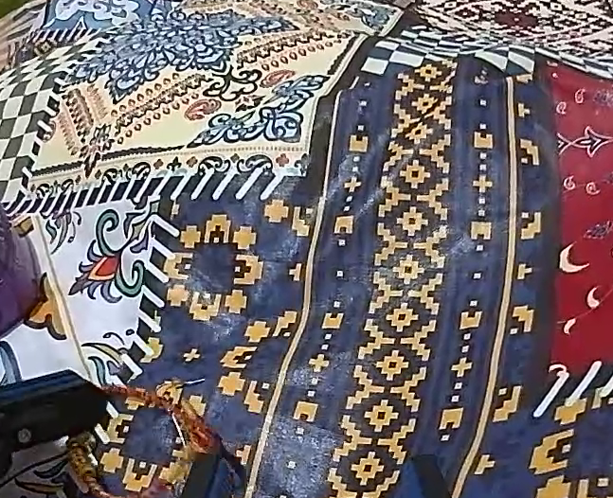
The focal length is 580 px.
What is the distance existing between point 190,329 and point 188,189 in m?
0.059

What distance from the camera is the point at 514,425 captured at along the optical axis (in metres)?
0.141

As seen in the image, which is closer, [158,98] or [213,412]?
[213,412]

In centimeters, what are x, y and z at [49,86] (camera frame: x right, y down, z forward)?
(-15.5, -10.3, 32.4)

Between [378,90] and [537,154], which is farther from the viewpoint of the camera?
[378,90]

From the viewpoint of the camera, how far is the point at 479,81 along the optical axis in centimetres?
22.5

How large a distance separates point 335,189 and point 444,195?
42 millimetres

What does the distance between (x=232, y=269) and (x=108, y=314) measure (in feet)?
0.192

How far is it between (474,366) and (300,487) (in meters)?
0.065

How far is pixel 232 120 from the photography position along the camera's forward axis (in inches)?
10.15

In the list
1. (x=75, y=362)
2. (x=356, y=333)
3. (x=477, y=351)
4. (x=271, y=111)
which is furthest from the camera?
(x=271, y=111)

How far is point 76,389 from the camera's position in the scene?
7.56 inches

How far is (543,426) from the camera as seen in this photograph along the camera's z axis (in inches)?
5.22

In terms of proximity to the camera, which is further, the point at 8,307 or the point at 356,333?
the point at 8,307

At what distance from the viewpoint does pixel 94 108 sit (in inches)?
11.68

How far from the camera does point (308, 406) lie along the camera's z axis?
7.29 inches

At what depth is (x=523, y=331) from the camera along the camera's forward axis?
0.165 m

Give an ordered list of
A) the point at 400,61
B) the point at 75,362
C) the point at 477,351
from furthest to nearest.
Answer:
the point at 400,61 > the point at 75,362 > the point at 477,351

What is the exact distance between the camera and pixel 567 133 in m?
0.205

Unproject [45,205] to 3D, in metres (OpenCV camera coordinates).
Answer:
(-0.138, -0.026, 0.290)

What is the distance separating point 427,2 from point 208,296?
37.0cm

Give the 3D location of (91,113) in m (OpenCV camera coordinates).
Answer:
(-0.114, -0.076, 0.295)

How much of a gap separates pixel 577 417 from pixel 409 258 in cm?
9.2
